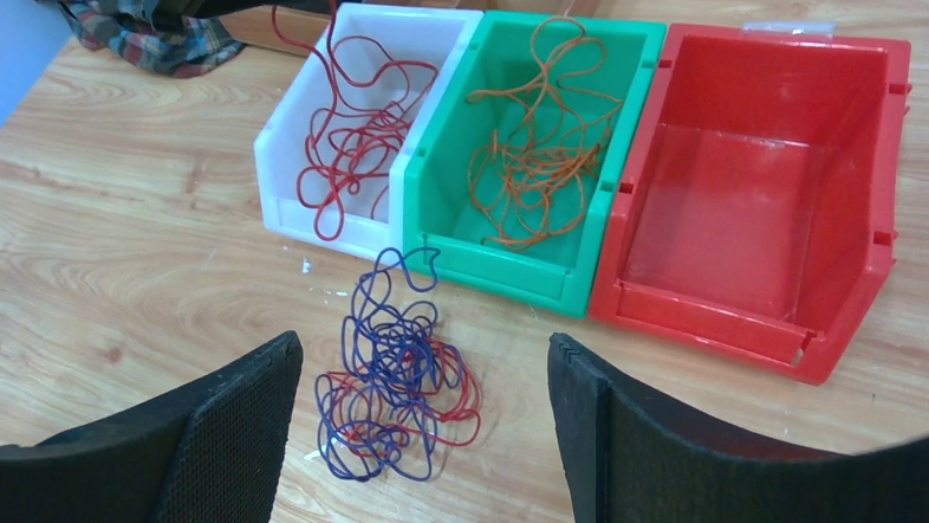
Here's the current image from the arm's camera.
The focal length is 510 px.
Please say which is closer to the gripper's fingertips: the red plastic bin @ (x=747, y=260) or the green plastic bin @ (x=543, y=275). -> the green plastic bin
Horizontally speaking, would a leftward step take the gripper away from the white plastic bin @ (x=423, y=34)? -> no
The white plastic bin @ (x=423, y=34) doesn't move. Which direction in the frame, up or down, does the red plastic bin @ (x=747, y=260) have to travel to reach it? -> up
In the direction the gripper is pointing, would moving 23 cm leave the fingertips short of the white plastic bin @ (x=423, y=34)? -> yes
